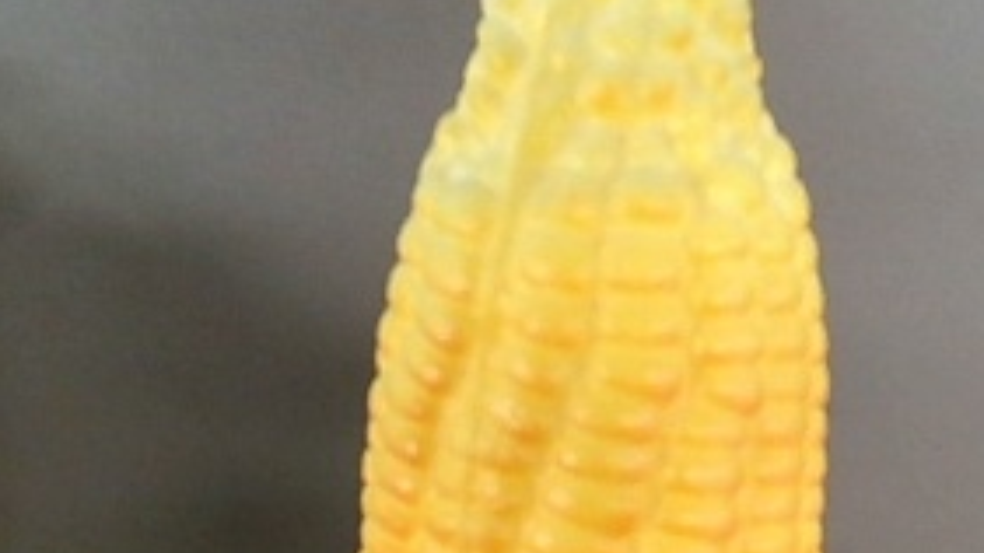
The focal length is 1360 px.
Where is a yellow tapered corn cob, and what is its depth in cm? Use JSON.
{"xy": [597, 432], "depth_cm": 10.9}
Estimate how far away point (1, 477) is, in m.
0.441
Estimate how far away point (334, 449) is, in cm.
42.2
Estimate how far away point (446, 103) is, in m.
0.379
